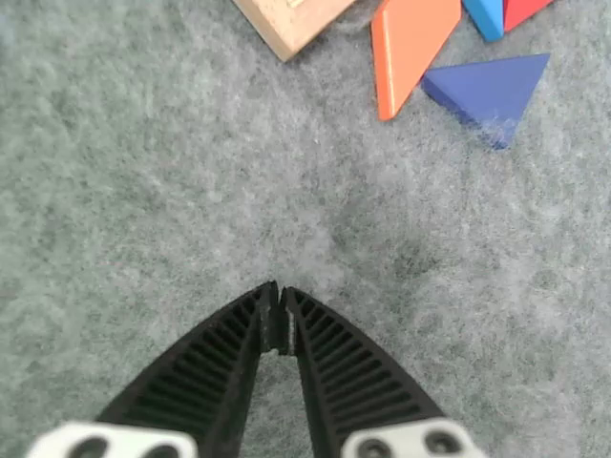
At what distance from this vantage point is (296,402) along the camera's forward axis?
5.51 inches

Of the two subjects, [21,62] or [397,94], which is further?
[397,94]

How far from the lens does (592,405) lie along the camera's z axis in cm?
21.0

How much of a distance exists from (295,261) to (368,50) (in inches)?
3.02

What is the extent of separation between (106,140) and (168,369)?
6.4cm

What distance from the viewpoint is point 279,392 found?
0.451 ft

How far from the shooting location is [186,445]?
71mm

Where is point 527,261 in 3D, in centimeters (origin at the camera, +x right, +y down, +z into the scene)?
(9.1, 1.4, 18.5)

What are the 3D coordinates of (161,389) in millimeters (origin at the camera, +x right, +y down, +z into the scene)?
(-30, 31, 84)

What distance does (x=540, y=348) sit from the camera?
191mm

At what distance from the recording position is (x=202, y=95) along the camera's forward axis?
0.124 meters

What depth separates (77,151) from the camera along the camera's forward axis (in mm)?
111

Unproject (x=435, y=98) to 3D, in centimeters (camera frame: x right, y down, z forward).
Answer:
(4.5, -4.9, 16.0)

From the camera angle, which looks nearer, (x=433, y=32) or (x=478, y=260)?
(x=433, y=32)

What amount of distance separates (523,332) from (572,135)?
91 mm

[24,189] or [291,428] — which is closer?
[24,189]

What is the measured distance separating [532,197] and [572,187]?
2.7 centimetres

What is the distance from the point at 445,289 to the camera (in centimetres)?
16.6

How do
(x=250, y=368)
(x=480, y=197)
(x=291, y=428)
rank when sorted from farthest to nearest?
(x=480, y=197), (x=291, y=428), (x=250, y=368)

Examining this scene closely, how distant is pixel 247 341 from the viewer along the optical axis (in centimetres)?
10.2

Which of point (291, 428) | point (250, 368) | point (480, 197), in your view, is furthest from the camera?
point (480, 197)

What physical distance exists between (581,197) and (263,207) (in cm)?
15.4

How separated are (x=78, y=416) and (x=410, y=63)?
0.473 feet
